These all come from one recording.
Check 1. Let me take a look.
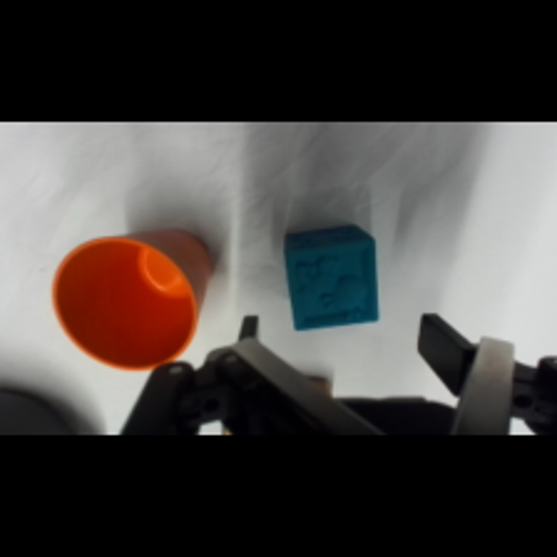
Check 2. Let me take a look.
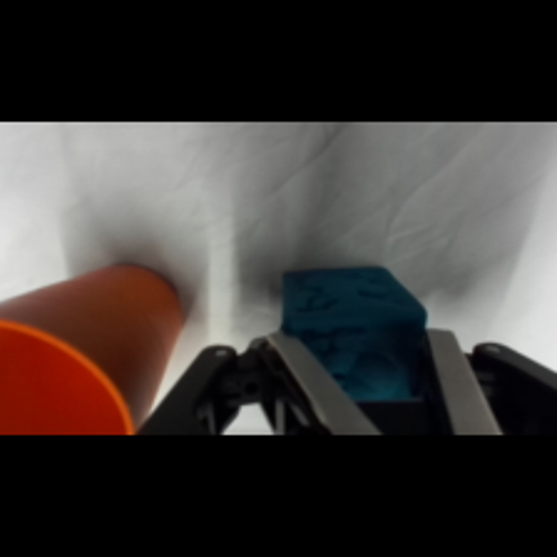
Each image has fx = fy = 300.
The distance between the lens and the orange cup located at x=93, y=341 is 9.6 centimetres.
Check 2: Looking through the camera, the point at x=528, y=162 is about 13.8 centimetres away.
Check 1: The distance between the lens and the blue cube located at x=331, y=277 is 18.7 centimetres.
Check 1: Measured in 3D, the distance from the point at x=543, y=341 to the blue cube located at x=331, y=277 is 20.6 centimetres.
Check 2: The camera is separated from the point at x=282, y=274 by 16.1 centimetres.
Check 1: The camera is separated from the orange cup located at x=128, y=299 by 21.4 centimetres.
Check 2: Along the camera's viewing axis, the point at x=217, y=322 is 17.3 centimetres out.
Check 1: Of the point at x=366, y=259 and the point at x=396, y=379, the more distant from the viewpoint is the point at x=396, y=379.
